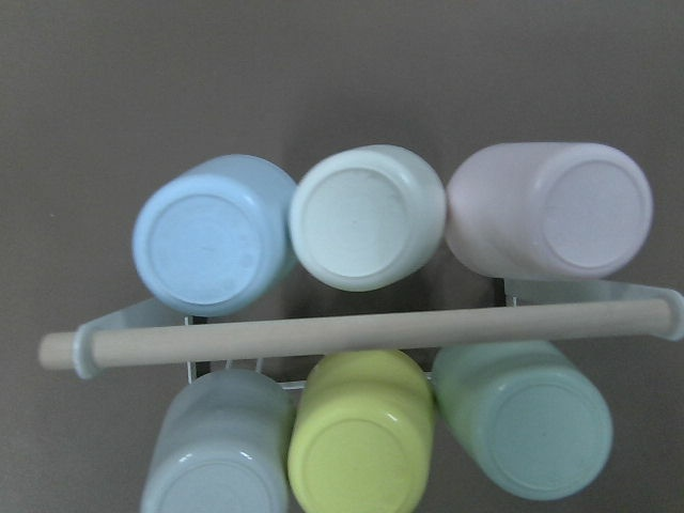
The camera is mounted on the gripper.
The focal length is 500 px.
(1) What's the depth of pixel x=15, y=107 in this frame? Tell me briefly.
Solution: The camera is separated from pixel x=15, y=107 by 33.7 cm.
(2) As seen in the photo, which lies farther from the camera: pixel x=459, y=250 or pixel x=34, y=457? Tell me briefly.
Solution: Of the pair pixel x=459, y=250 and pixel x=34, y=457, the one farther out is pixel x=34, y=457.
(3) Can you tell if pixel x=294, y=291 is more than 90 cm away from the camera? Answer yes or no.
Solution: no
